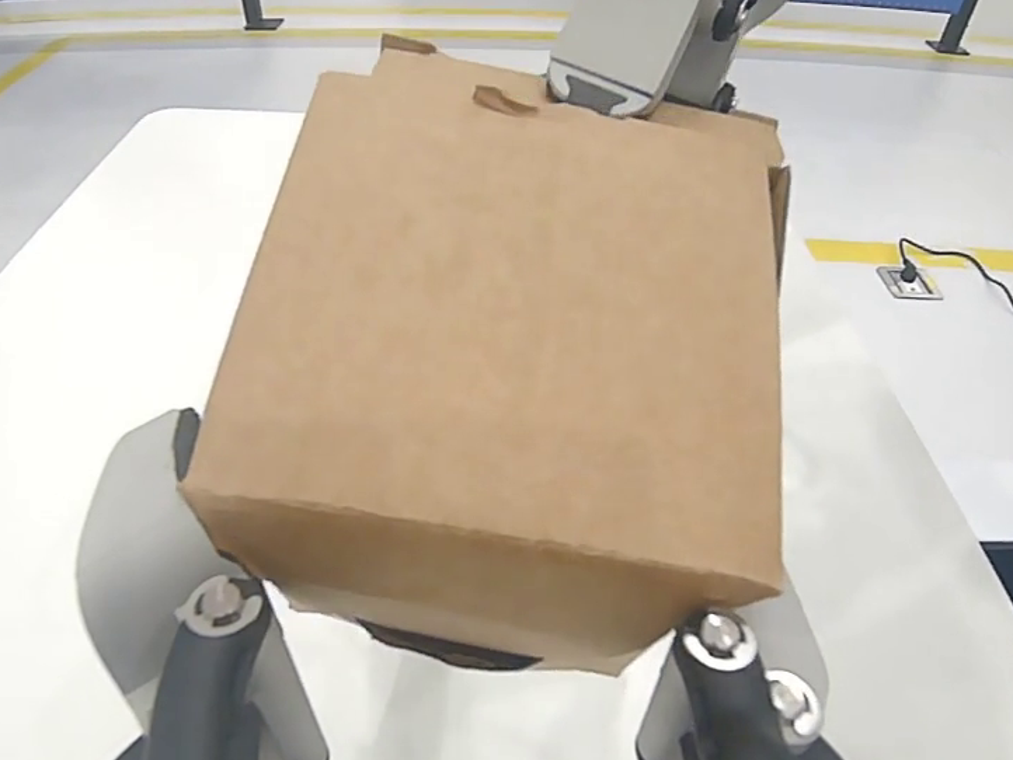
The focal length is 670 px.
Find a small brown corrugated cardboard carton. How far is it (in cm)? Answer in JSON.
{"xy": [495, 400], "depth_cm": 9.2}
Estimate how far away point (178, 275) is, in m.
0.463
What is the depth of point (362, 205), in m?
0.108
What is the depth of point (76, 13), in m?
2.731
